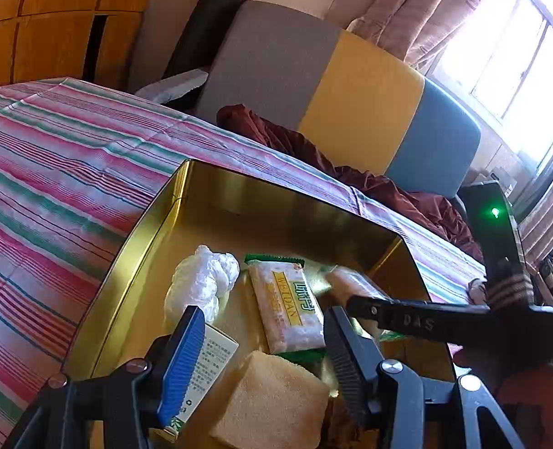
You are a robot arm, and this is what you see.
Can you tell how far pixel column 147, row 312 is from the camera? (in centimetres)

18.2 centimetres

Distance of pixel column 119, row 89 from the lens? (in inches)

41.2 inches

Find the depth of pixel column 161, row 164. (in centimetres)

33.1 centimetres

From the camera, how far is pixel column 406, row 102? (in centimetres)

89.1 centimetres

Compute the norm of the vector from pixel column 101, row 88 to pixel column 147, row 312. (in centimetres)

50.8 centimetres

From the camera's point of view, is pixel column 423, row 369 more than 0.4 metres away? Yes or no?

no

